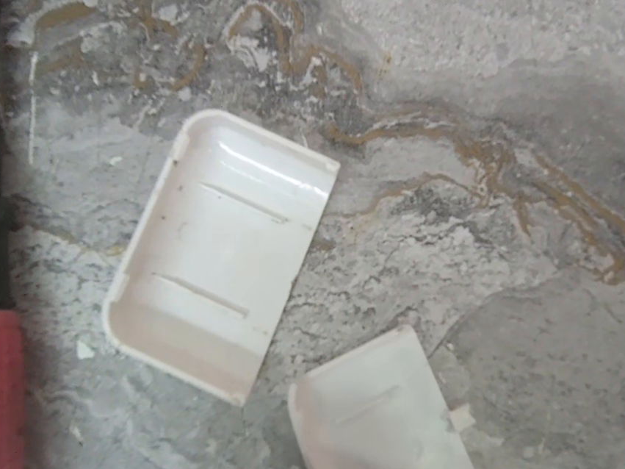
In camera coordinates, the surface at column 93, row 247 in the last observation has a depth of 12.1 cm.
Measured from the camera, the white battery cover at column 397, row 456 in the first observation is 11.6 cm away.
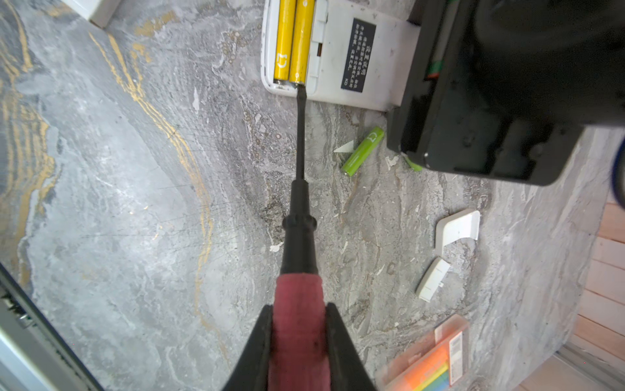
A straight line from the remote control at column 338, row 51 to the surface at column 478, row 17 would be 7.7 cm long.
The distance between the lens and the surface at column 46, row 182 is 11.8 cm.
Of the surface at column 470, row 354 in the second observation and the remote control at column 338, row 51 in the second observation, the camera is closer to the remote control at column 338, row 51 in the second observation.
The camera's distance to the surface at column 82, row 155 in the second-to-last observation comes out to 12.4 cm.
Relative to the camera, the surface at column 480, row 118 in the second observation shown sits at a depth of 8.7 cm.
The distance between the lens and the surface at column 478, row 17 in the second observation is 7.1 cm.
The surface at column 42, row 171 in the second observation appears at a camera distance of 11.6 cm.
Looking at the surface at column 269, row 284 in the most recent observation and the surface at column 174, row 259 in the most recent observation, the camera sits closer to the surface at column 174, row 259 in the most recent observation.
